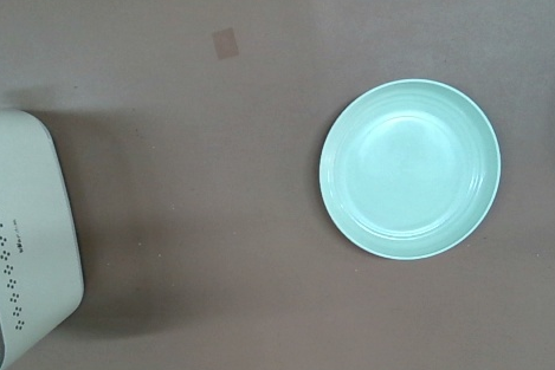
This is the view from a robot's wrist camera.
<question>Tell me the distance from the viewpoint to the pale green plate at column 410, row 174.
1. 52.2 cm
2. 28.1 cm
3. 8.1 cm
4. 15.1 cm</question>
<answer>1.</answer>
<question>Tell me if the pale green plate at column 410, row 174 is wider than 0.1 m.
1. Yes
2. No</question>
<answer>1.</answer>
